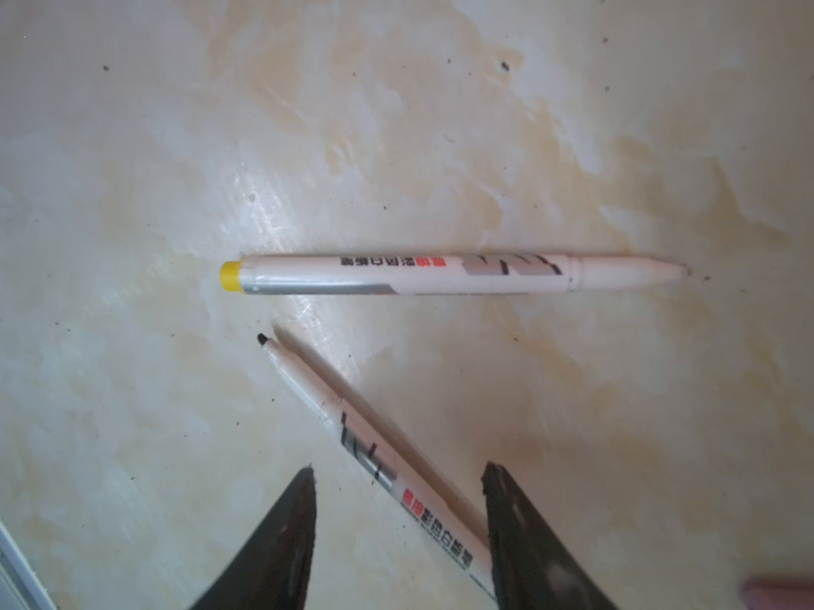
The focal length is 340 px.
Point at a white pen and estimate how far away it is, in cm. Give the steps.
Position in the image: (477, 274)
Endpoints: (220, 275), (688, 273)
Size in pixels = sqrt((688 - 220)^2 + (275 - 273)^2) = 468 px
True size: about 13.3 cm
Depth = focal length * true size / size in pixels = 340 * 13.3 / 468 = 9.7 cm
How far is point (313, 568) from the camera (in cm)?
13.0
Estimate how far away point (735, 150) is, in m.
0.085
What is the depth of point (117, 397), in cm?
12.9
